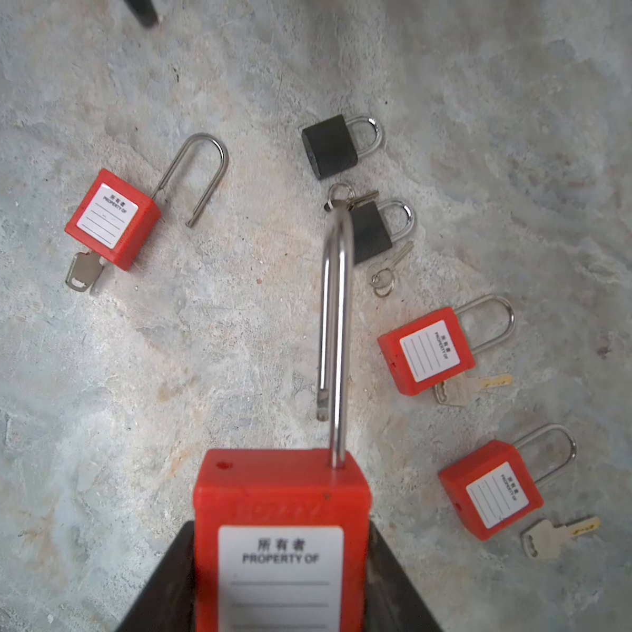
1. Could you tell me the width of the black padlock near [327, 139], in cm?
Probably around 3.3 cm.
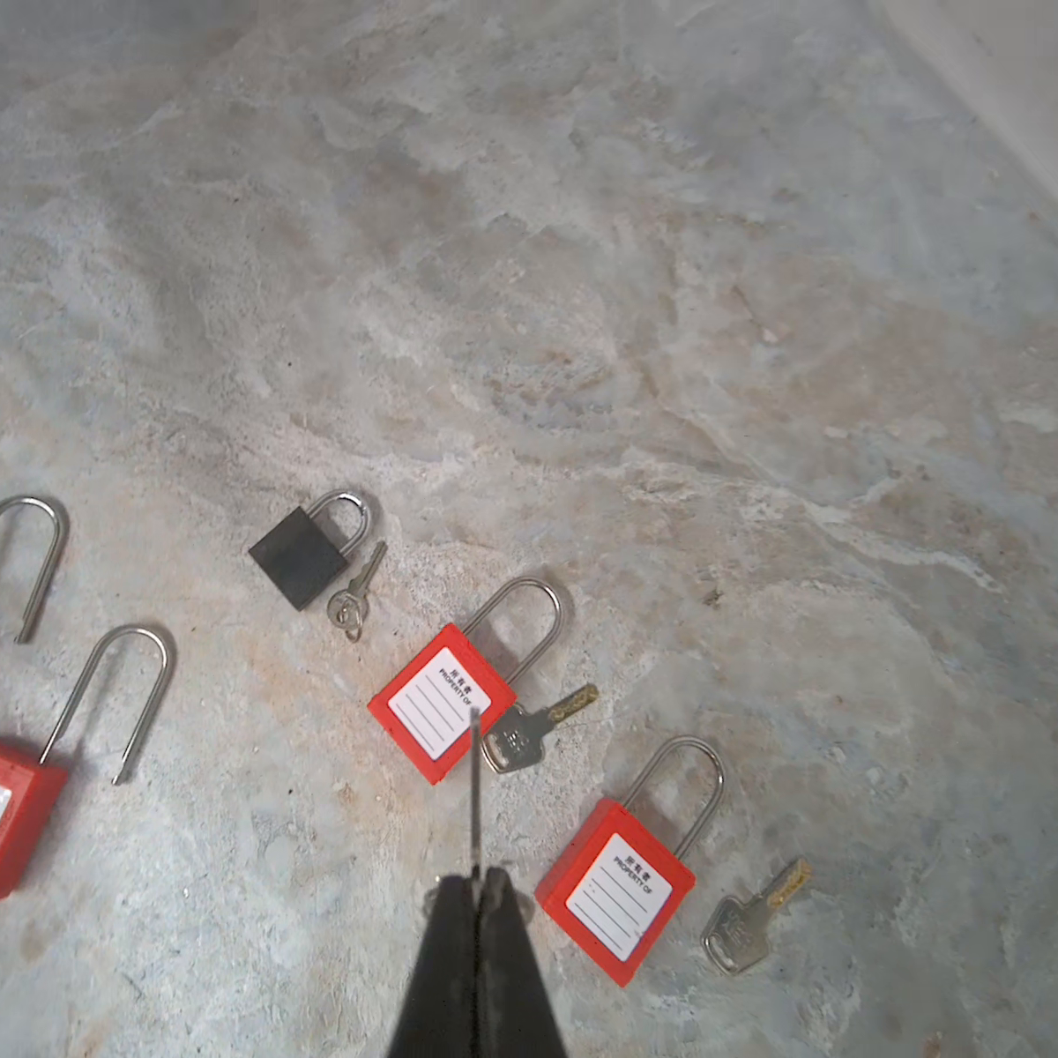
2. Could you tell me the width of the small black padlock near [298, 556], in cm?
Probably around 3.2 cm.
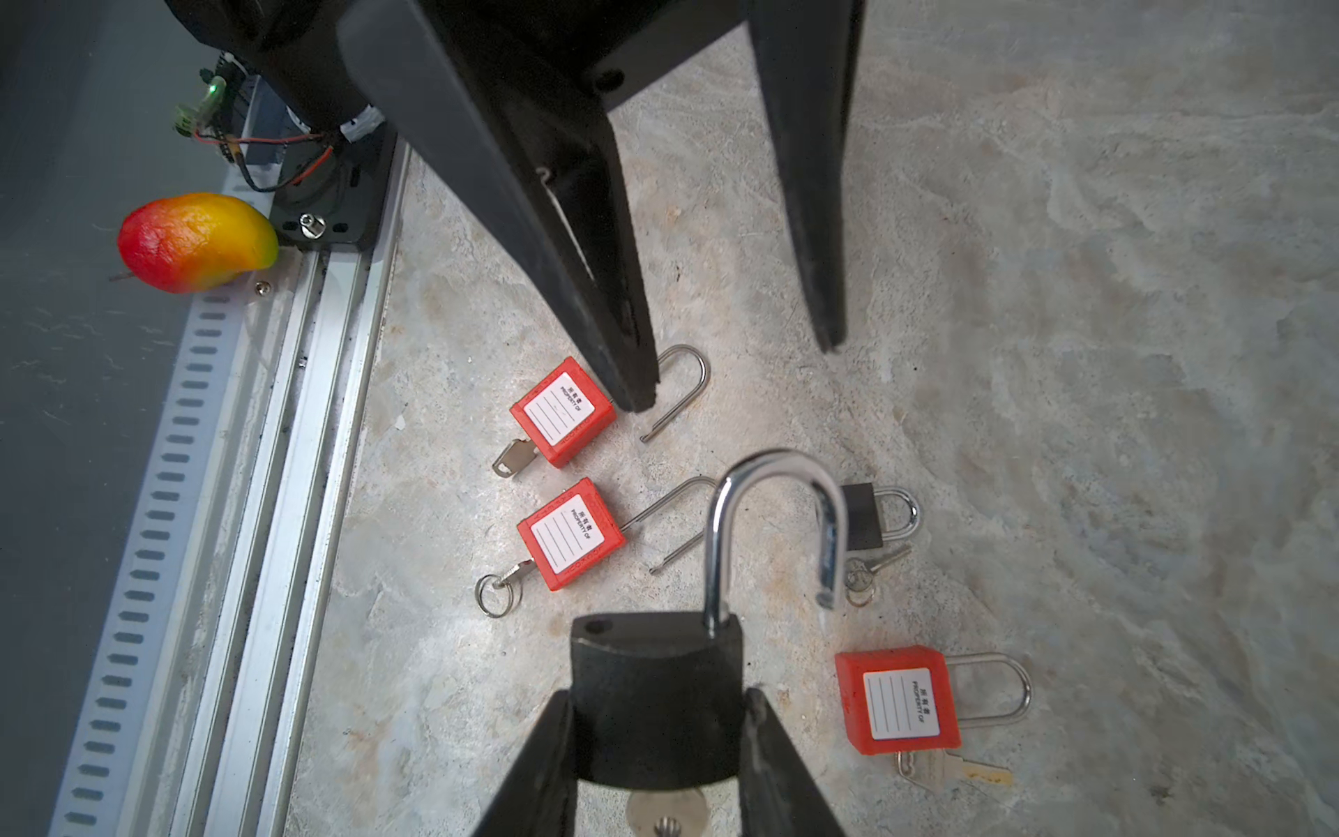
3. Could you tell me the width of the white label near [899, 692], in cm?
Probably around 3.0 cm.
